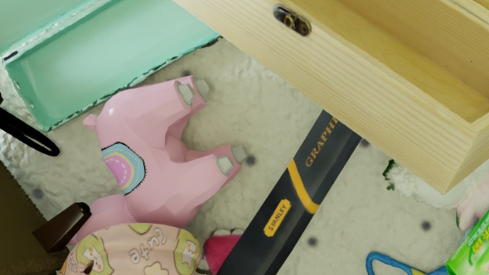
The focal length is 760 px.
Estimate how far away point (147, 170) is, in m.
0.56
